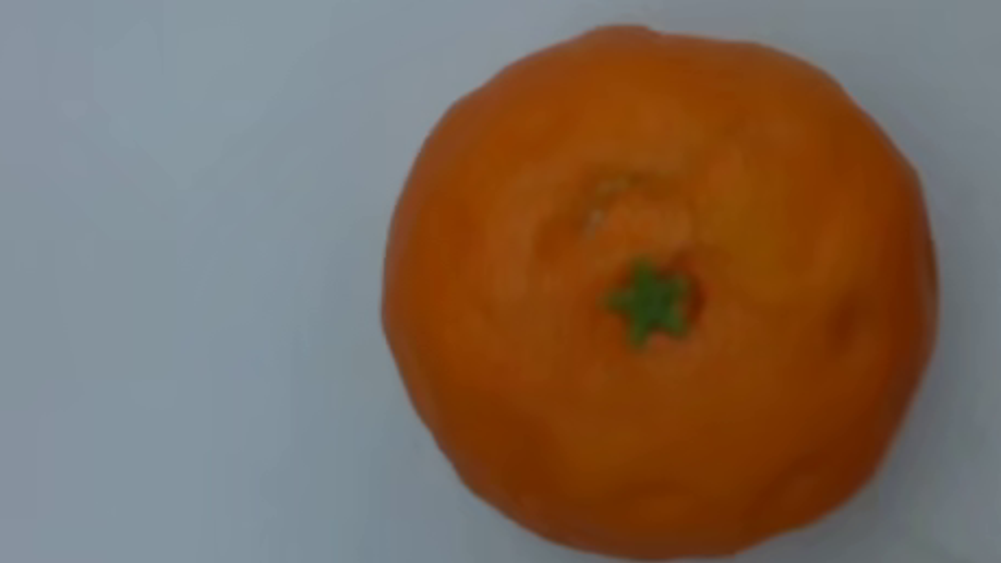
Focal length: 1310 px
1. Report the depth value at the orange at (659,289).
about 14.5 cm
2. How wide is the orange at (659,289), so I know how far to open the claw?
about 6.7 cm
